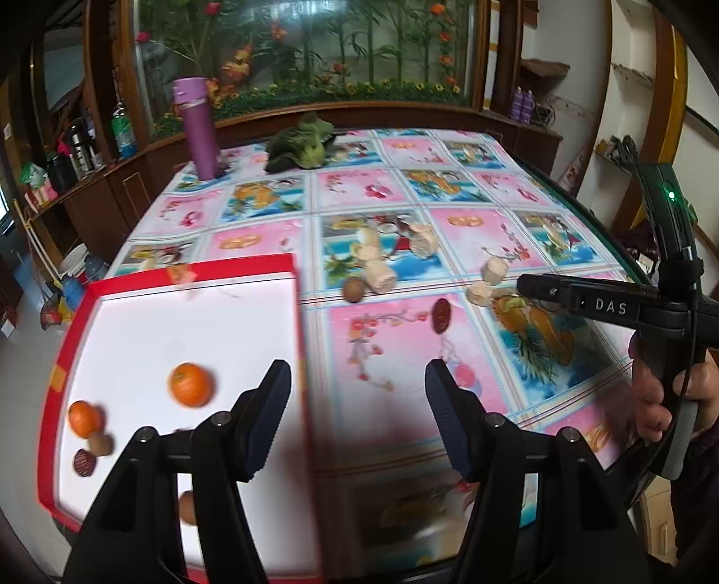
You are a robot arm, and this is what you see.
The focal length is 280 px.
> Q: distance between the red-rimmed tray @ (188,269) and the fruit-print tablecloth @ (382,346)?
195 mm.
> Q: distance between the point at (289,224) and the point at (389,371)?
223 mm.
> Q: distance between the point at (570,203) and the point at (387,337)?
505 mm.
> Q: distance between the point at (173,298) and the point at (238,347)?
105 mm.
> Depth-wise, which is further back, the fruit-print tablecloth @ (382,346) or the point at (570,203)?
The point at (570,203).
